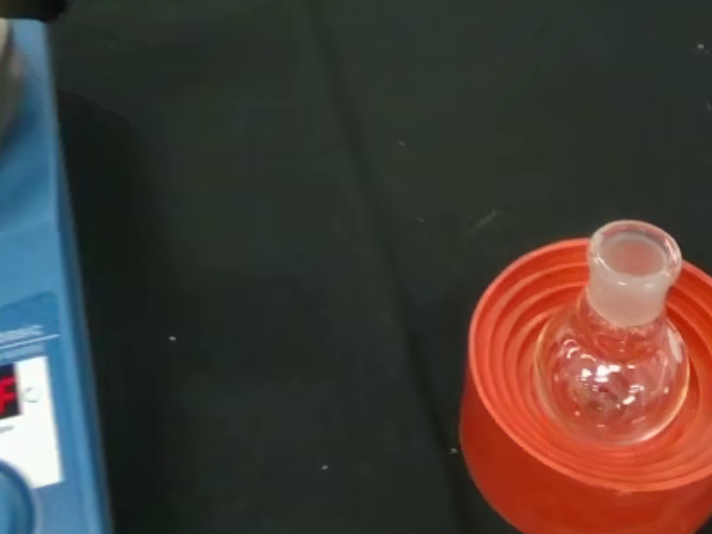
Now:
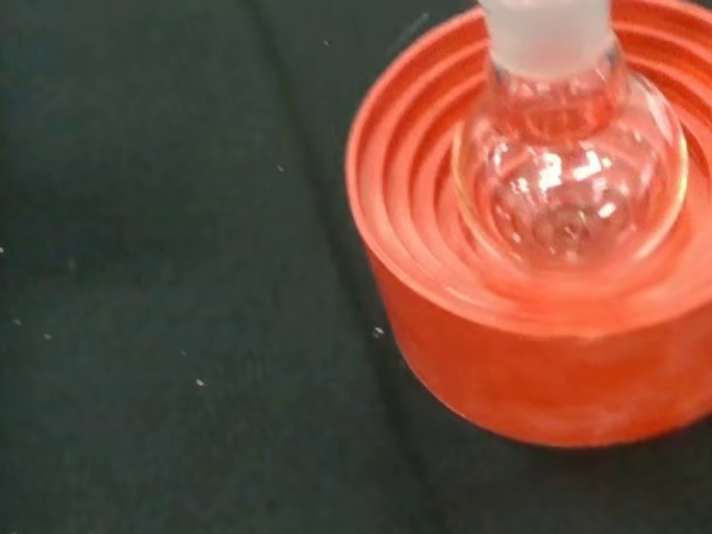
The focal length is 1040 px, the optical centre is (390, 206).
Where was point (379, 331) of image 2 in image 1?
[454, 451]
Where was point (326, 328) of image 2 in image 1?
[417, 442]
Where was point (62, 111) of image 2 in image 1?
[221, 238]
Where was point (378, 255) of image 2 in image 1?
[485, 404]
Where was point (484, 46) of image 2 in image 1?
[560, 272]
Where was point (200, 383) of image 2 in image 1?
[326, 467]
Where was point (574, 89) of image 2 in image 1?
[633, 332]
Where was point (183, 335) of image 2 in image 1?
[313, 430]
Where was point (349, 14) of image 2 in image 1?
[440, 201]
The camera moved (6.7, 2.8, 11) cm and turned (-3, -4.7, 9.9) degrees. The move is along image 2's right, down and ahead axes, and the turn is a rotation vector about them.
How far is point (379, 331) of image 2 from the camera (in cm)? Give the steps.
Same point in image 1: (454, 451)
Lens distortion: small
Without the rotation = (454, 451) rotated by (3, 4.7, -9.9) degrees = (575, 375)
Disparity in x = 575 - 379 = 196 px
Pixels from centre = 575 - 390 = 185 px
Depth = (focal length × move right - pixels from centre × move ahead) / disparity = (1040 × 6.7 - 185 × 11) / 196 = (6968 - 2035) / 196 = 4933 / 196 = 25.2 cm
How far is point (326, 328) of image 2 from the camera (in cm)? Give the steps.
Same point in image 1: (417, 442)
Lens distortion: small
Without the rotation = (417, 442) rotated by (3, 4.7, -9.9) degrees = (537, 372)
Disparity in x = 537 - 326 = 211 px
Pixels from centre = 537 - 390 = 147 px
Depth = (focal length × move right - pixels from centre × move ahead) / disparity = (1040 × 6.7 - 147 × 11) / 211 = (6968 - 1617) / 211 = 5351 / 211 = 25.4 cm
